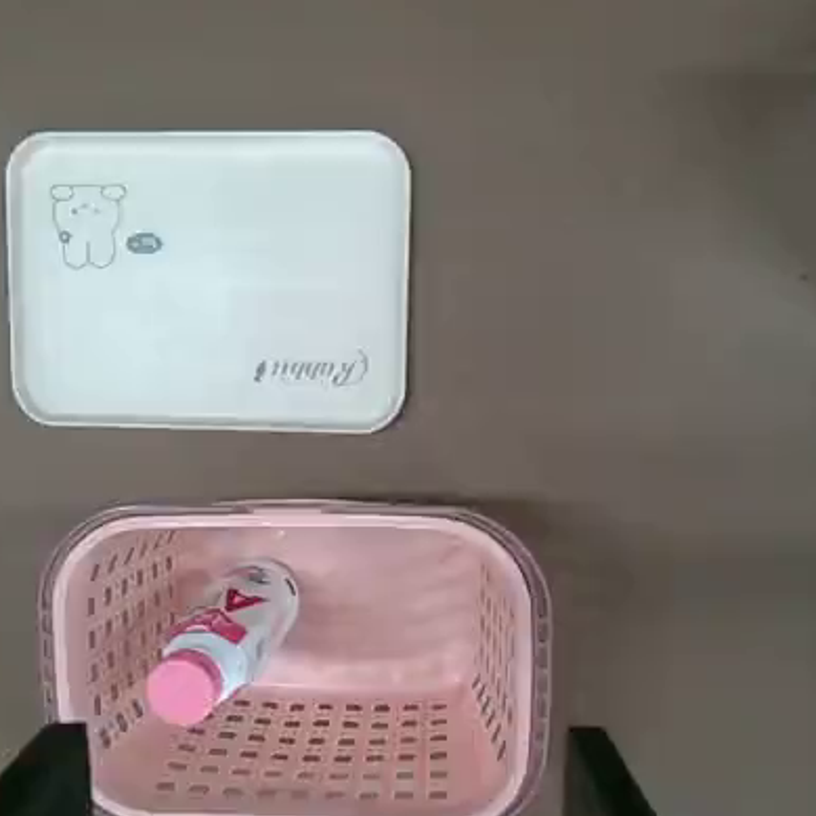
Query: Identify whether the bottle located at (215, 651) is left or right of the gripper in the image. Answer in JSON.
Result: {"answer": "left"}
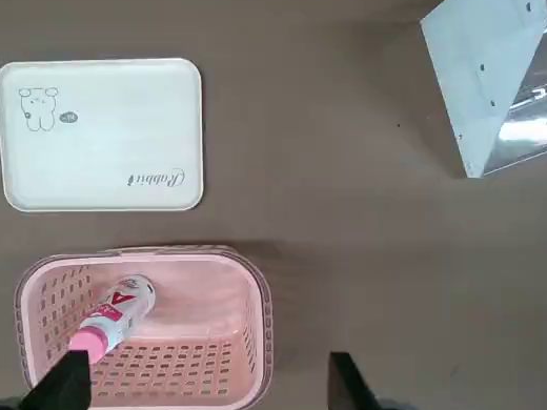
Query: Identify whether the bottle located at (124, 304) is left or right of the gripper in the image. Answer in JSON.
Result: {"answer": "left"}
